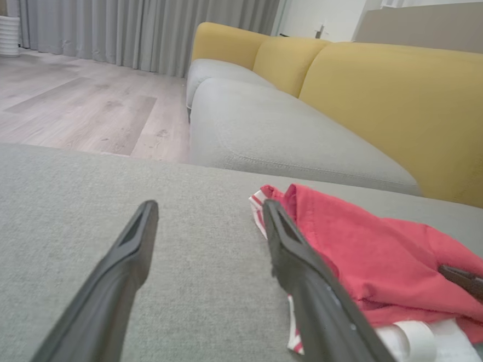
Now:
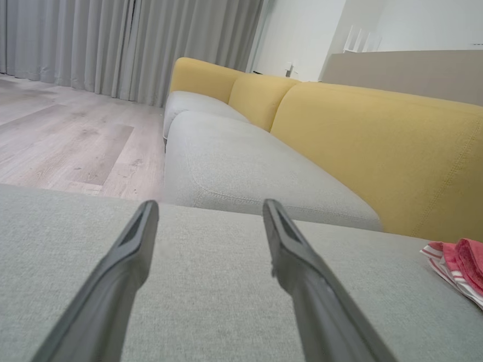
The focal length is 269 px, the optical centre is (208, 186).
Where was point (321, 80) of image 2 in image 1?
[355, 39]
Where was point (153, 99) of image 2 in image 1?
[174, 70]
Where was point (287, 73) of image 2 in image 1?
[317, 34]
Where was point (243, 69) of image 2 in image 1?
[269, 32]
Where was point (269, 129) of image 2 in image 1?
[297, 94]
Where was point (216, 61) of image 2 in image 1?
[240, 25]
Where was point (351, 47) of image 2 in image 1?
[389, 3]
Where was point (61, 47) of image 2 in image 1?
[81, 19]
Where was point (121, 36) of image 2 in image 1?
[141, 3]
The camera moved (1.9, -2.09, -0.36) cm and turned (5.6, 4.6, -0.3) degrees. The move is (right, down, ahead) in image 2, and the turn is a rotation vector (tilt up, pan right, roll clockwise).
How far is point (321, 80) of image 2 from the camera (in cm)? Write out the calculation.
In image 1: (355, 39)
Lens distortion: small
With the camera's turn undone = (355, 39) rotated by (-5.6, -4.6, 0.3) degrees = (323, 77)
Disparity in y = 77 - 80 = -3 px, too small to triangulate
Depth by eye: about 177.1 cm
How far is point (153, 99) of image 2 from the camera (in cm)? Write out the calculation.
In image 1: (174, 70)
Lens distortion: small
With the camera's turn undone = (174, 70) rotated by (-5.6, -4.6, 0.3) degrees = (154, 99)
Disparity in x = 154 - 153 = 1 px, too small to triangulate
Depth by eye: about 348.4 cm
